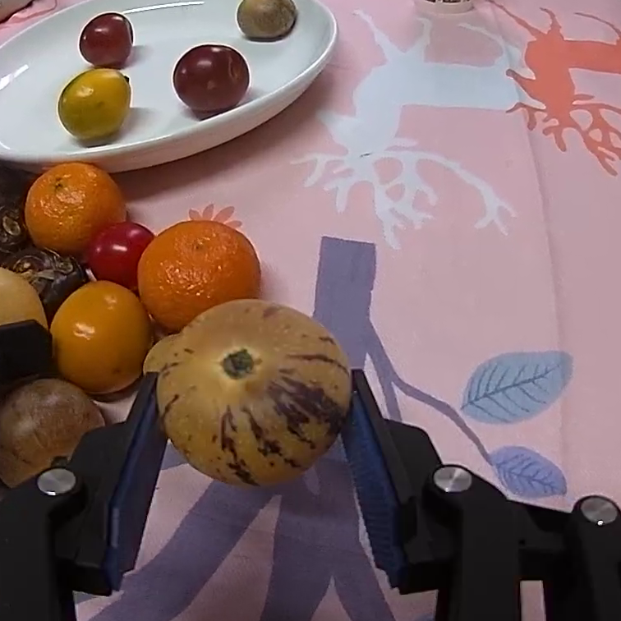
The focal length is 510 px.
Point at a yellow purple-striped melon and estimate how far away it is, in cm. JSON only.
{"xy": [256, 403], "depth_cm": 9.3}
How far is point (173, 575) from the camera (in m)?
0.134
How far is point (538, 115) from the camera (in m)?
0.252
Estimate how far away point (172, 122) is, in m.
0.279
